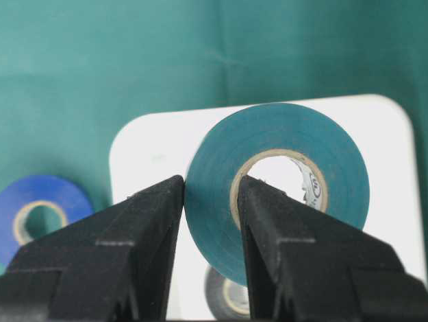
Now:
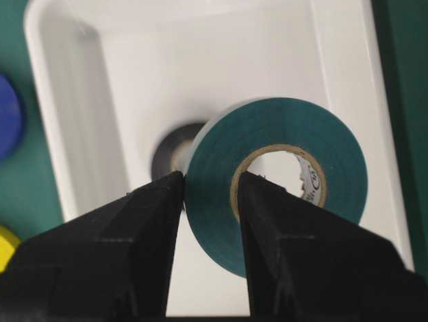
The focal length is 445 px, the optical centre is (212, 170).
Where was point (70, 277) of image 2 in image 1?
on the gripper
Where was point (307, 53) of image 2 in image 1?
hidden
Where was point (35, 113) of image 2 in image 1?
hidden
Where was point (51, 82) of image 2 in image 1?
hidden
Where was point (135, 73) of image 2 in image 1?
hidden
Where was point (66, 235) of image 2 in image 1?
on the gripper
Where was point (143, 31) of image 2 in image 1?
hidden
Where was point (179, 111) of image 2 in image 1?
hidden
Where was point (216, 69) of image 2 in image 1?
hidden
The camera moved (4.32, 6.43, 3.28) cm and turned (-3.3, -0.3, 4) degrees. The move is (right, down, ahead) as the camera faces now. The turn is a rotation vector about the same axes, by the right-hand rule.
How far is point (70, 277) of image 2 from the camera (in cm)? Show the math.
In image 1: it moves with the camera, so can't triangulate
Estimated depth ≈ 7.9 cm
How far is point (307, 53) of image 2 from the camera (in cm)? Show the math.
In image 1: hidden, so can't triangulate
Estimated depth ≈ 33.4 cm
